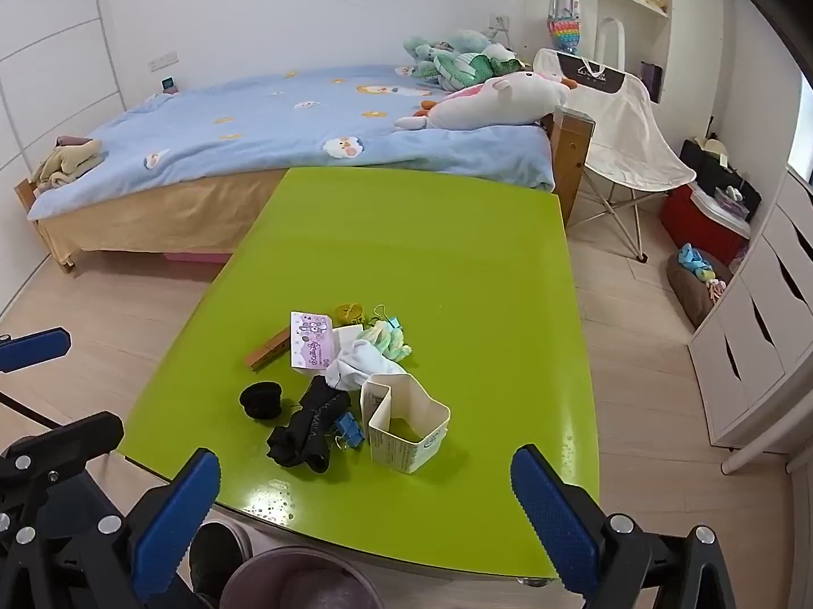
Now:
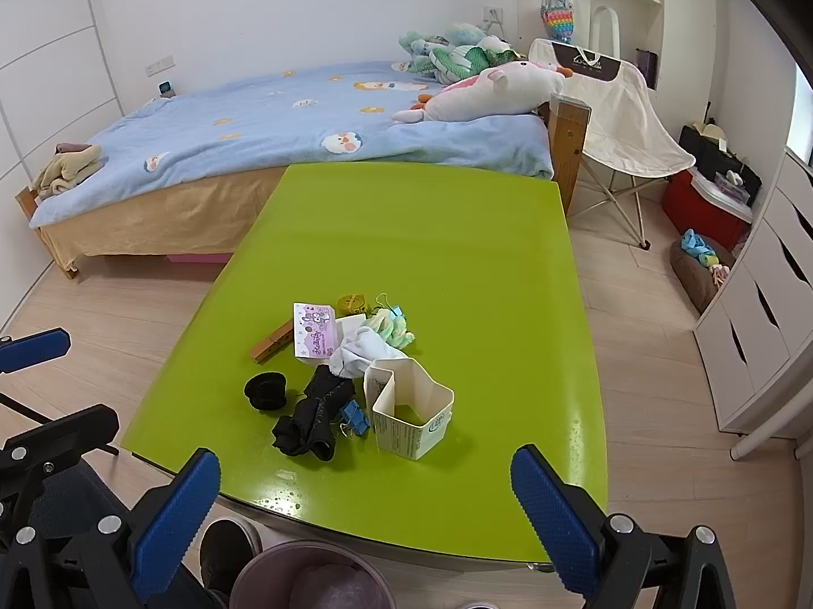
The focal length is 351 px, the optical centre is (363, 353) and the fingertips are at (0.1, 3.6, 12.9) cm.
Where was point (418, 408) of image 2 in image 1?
[413, 422]
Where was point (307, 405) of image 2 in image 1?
[302, 417]
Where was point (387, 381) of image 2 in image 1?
[383, 396]
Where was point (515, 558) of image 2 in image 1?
[505, 572]
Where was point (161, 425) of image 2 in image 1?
[155, 429]
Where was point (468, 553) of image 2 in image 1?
[458, 567]
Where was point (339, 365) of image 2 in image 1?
[335, 377]
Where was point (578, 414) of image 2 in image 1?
[571, 430]
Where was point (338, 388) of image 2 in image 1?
[334, 400]
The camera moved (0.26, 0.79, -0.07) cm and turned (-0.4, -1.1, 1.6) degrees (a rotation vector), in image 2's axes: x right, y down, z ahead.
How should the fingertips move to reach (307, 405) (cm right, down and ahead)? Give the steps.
In image 1: (302, 417)
Lens distortion: small
With the camera's turn undone = (302, 417) rotated by (0.4, 1.1, -1.6) degrees = (311, 416)
Parallax in y = 416 − 405 = 11 px
Pixels from centre = 416 − 353 = 63 px
Depth = (focal length × move down − pixels from centre × move ahead) / parallax = (351 × 0.79 − 63 × (-0.07)) / 11 = (277.29 − (-4.41)) / 11 = 281.7 / 11 = 25.6 cm
Right of the camera ≈ -4.2 cm
Down from the camera ≈ 3.9 cm
From the fingertips = (right, down, depth) − fingertips = (-4.2, 3.9, 25.6) − (0.1, 3.6, 12.9) = (-4.3, 0.3, 12.7) cm
Between the fingers? no
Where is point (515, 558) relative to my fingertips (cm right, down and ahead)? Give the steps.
In image 1: (505, 572)
Lens distortion: too large to triangulate
Depth ≈ 20.4 cm
Right of the camera ≈ 11.0 cm
Down from the camera ≈ 14.8 cm
From the fingertips = (right, down, depth) − fingertips = (11.0, 14.8, 20.4) − (0.1, 3.6, 12.9) = (10.9, 11.2, 7.5) cm
Between the fingers? no
